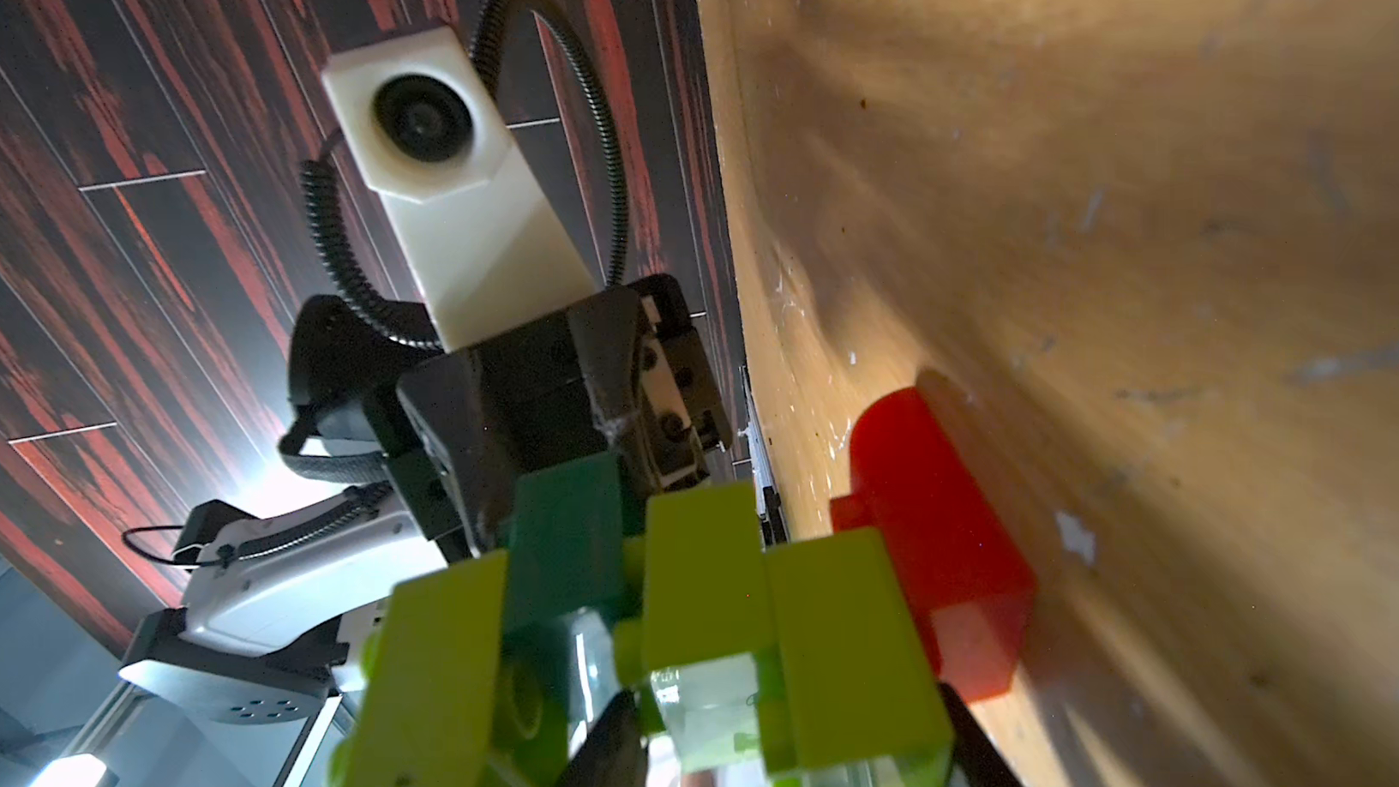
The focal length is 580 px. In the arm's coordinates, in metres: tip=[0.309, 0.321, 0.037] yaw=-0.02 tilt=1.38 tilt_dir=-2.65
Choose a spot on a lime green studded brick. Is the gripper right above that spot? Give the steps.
Lime green studded brick: pixel (870, 749)
Going straight down, the gripper lands at: (989, 662)
Offset right in the picture: about 0.008 m (as if seen from straight overhead; perspective puts the point's pixel left of the landing spot)
Offset up in the picture: about 0.029 m (as if seen from straight overhead; perspective puts the point's pixel below the landing spot)
Picture right, in the arm's axes = (cos(yaw), sin(yaw)) = (cos(-0.02), sin(-0.02)) = (1.000, -0.020)
Picture up, in the arm's axes = (-sin(yaw), cos(yaw)) = (0.020, 1.000)
Move = offset right * picture right + offset up * picture up = 0.008 * (1.000, -0.020) + 0.029 * (0.020, 1.000) = (0.009, 0.029) m
Goal = tip + move = (0.309, 0.321) + (0.009, 0.029) = (0.318, 0.350) m
Distance to move = sqrt(0.009^2 + 0.029^2) = 0.030 m
Lined up (within 0.02 m)? 0.030 >= 0.02, so no
